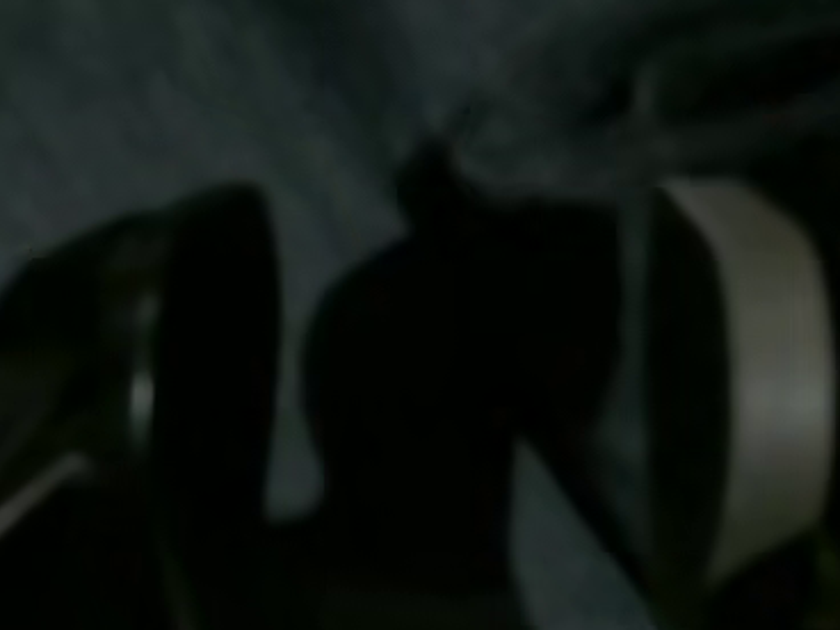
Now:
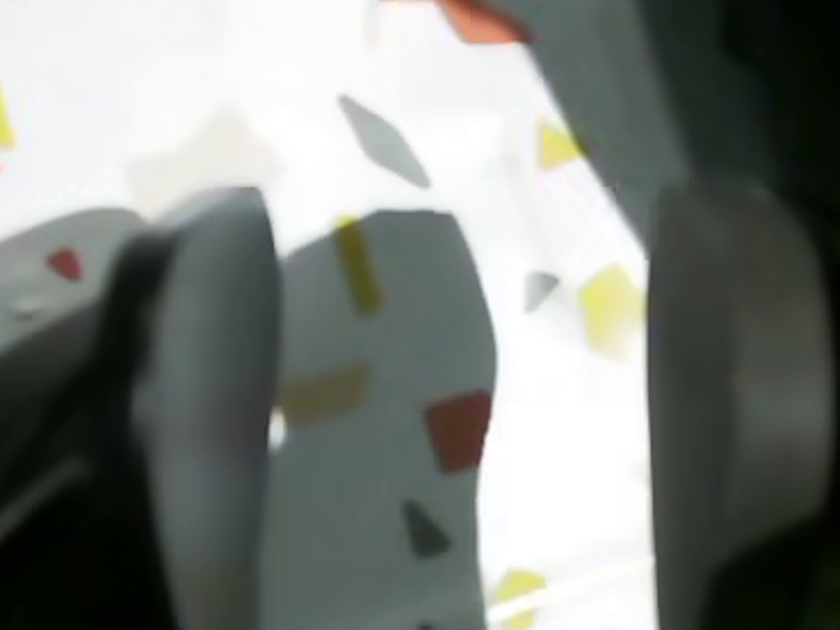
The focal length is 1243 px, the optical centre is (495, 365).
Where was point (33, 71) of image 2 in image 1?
out of view
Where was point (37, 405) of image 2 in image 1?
on the gripper
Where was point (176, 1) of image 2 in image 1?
out of view
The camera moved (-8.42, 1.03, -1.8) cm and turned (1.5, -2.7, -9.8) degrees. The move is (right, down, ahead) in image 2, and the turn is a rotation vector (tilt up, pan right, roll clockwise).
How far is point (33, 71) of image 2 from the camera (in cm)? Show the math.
Match in image 1: out of view, so can't triangulate
Depth ~ 15.3 cm
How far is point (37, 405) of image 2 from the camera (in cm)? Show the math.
Match in image 1: it moves with the camera, so can't triangulate
Depth ~ 8.7 cm
